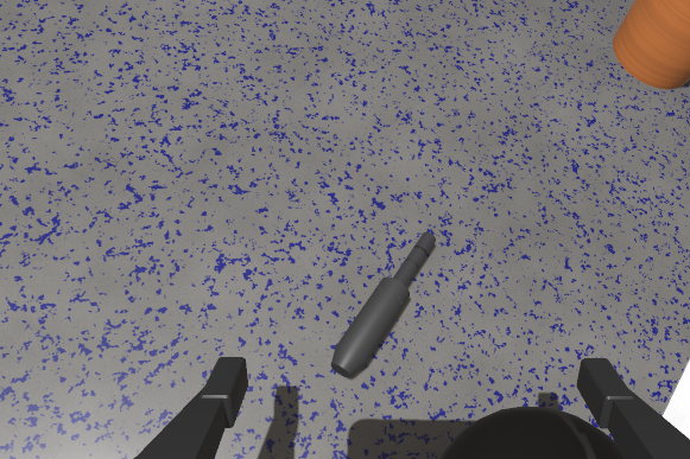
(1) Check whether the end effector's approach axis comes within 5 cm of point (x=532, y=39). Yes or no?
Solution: no
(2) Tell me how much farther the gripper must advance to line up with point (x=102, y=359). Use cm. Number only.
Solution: 4.3
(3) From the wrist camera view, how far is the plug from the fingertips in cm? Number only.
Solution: 6.4
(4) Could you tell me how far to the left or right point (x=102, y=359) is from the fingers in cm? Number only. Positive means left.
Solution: 10.6
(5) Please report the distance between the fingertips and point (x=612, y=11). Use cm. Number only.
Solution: 30.1
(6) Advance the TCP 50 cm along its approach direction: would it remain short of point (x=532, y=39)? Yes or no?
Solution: no
